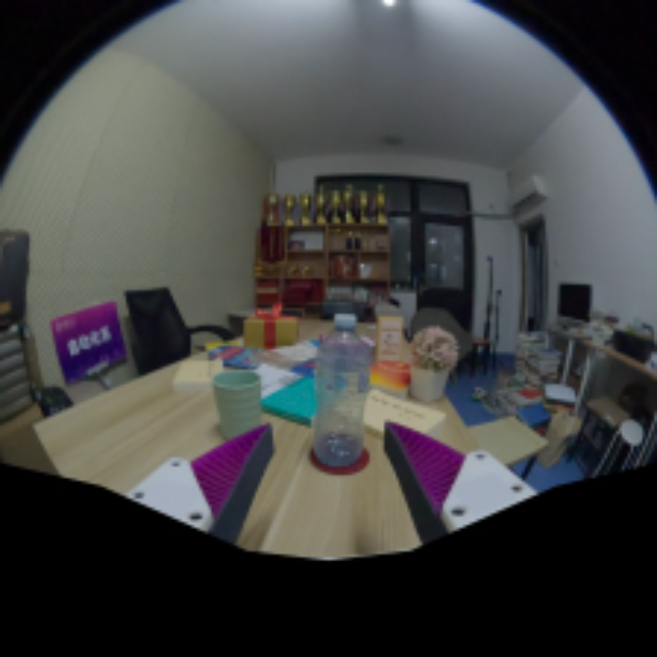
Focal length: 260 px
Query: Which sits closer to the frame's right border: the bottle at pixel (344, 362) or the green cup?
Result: the bottle
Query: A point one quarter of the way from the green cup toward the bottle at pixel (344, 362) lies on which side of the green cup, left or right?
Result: right
